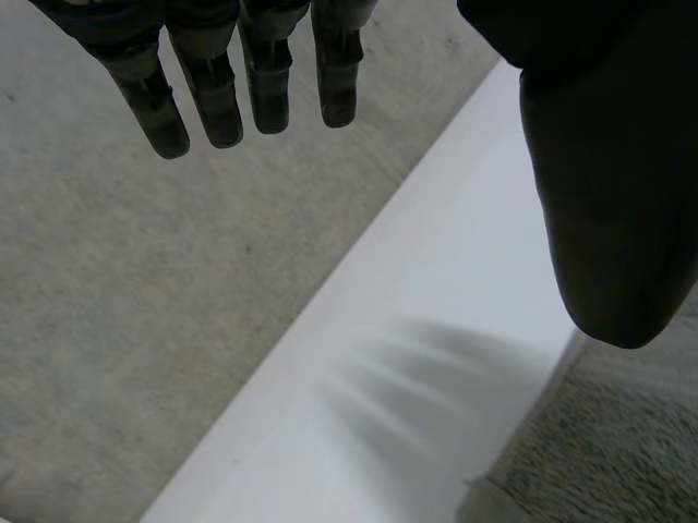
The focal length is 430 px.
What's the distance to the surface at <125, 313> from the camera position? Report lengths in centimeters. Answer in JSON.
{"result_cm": 46.6}

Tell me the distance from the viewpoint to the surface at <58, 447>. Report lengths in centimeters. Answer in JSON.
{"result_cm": 44.4}

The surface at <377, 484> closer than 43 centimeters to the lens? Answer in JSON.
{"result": true}

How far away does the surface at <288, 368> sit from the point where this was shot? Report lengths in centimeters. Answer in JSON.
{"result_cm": 44.4}

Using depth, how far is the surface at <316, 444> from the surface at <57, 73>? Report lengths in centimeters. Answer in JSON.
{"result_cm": 44.8}

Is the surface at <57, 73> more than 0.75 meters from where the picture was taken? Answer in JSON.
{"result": false}

